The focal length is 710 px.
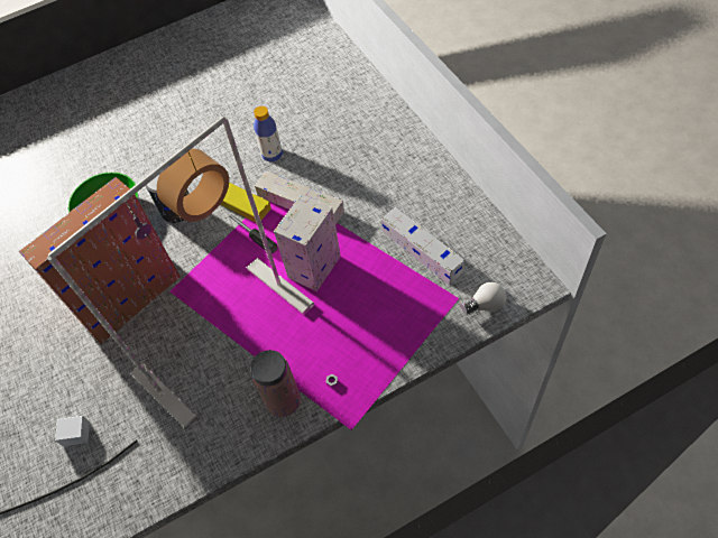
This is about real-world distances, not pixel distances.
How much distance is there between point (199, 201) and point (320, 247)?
0.927ft

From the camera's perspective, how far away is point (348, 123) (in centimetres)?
159.8

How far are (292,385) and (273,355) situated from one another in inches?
2.71

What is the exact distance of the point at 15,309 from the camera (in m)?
1.399

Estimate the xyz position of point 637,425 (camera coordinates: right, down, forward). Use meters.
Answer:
(0.296, 0.166, 0.757)

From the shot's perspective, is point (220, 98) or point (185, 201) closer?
point (185, 201)

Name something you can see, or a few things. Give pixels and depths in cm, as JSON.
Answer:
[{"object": "bulb", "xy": [486, 299], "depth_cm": 128.3}, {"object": "bottle", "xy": [267, 135], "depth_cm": 148.4}, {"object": "box", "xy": [104, 261], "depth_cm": 122.1}]

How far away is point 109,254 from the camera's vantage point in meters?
1.220

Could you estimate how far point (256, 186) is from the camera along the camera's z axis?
1.472m

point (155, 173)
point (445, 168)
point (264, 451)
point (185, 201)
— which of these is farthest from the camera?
point (445, 168)

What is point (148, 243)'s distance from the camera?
128.2cm

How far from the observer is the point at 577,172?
2628 mm

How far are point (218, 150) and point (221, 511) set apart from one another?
1.095 m

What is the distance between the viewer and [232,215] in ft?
4.803

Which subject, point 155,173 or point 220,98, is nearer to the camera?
point 155,173

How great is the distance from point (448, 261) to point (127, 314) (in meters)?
0.623

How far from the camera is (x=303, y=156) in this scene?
61.30 inches

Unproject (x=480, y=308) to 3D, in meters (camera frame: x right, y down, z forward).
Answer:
(0.222, 0.073, 1.293)
